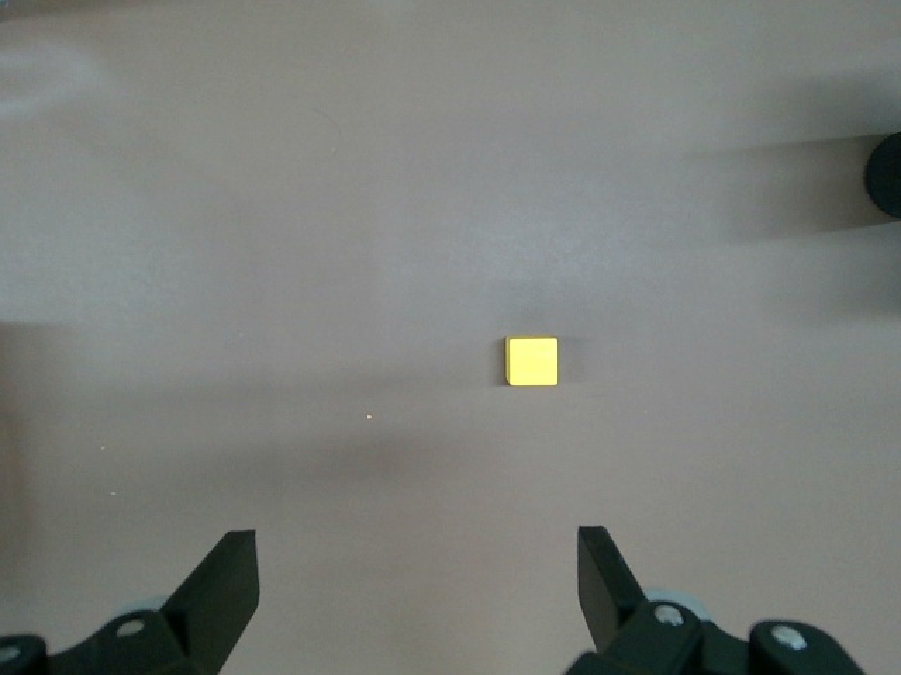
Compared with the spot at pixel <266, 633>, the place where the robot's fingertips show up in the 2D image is higher.
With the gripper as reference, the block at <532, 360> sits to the right.
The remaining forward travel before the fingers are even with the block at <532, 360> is 40 cm.
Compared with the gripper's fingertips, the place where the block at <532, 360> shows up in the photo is higher.
